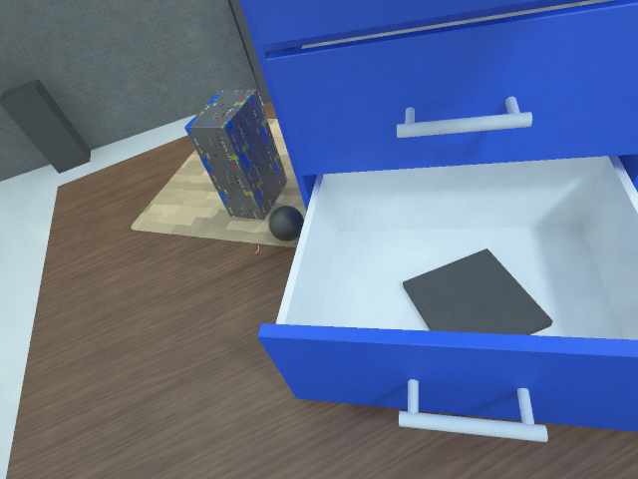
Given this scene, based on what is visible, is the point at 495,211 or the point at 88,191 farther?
the point at 88,191

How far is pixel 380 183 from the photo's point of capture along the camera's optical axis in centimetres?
47.1

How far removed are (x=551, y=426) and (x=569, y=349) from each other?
0.14 m

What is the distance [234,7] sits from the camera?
2335 mm

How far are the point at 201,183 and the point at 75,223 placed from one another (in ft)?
0.79

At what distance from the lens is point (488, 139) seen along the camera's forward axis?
35.5 centimetres

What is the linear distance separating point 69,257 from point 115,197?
151mm

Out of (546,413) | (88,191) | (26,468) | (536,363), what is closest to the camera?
(536,363)

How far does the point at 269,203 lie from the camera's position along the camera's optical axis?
62.1 cm

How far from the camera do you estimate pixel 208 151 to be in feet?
1.77

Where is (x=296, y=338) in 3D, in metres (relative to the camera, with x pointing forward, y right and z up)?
(0.302, -0.017, -0.076)

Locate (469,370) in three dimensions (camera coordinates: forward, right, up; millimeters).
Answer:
(292, 111, -97)

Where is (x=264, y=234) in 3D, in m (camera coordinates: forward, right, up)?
(0.591, -0.081, 0.008)

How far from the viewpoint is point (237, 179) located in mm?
562

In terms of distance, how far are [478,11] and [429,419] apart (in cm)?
30.6

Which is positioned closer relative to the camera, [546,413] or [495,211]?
[546,413]

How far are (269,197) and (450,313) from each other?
330 mm

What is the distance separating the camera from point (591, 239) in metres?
0.44

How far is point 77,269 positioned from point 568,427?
673 millimetres

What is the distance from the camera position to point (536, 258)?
17.67 inches

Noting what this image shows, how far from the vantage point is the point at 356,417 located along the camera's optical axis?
15.08 inches

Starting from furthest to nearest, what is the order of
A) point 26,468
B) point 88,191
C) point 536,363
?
point 88,191 → point 26,468 → point 536,363

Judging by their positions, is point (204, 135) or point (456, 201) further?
point (204, 135)
